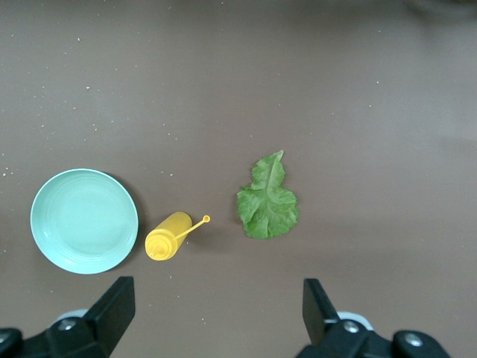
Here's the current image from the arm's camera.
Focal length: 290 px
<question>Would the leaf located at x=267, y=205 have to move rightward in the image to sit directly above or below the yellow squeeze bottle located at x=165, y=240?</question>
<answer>no</answer>
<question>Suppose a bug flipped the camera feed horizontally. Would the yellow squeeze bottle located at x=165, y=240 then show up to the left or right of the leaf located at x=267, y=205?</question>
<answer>right</answer>
